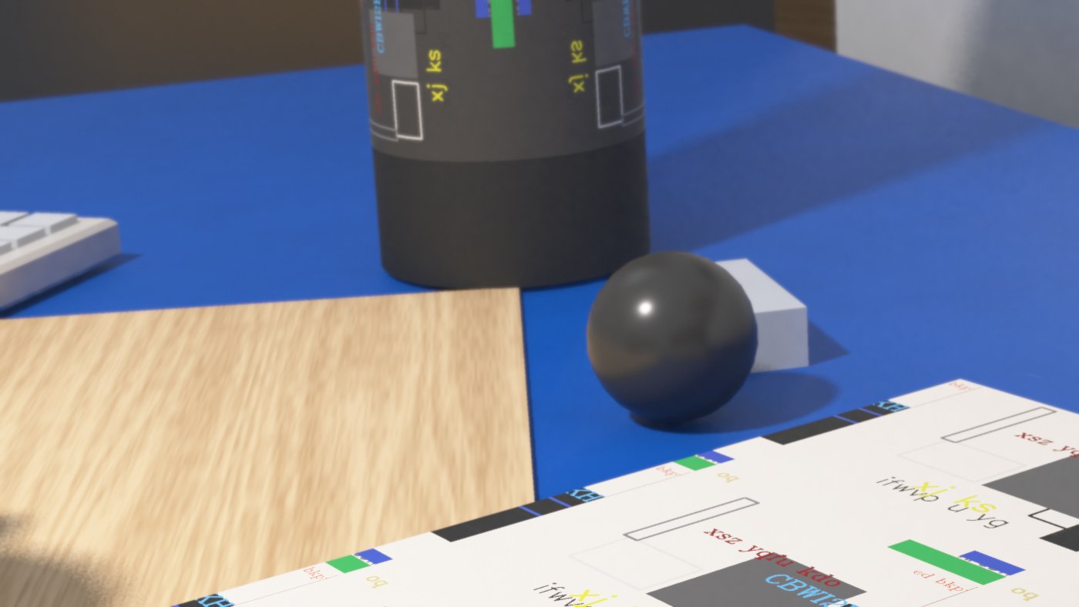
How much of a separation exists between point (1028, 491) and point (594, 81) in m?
0.30

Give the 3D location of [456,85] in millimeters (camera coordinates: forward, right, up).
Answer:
(687, -25, 66)

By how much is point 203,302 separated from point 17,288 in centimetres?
5.9

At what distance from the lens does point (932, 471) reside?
0.43 meters

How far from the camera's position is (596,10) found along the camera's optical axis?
691mm

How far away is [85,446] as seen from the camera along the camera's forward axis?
0.57 meters

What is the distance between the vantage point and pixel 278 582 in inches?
15.74

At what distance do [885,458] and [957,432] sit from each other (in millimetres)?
21

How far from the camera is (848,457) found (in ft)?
1.46

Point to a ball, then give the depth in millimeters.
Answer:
(672, 337), 548 millimeters

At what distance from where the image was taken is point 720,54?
44.29 inches

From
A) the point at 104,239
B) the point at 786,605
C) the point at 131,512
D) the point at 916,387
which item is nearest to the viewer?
the point at 786,605

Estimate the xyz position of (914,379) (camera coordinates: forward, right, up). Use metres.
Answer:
(0.595, 0.098, -0.020)

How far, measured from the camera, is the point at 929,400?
0.48 metres

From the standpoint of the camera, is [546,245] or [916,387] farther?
[546,245]

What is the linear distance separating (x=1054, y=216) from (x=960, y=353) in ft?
0.53

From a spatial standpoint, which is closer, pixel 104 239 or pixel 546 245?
pixel 546 245

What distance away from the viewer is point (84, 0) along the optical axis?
11.545ft
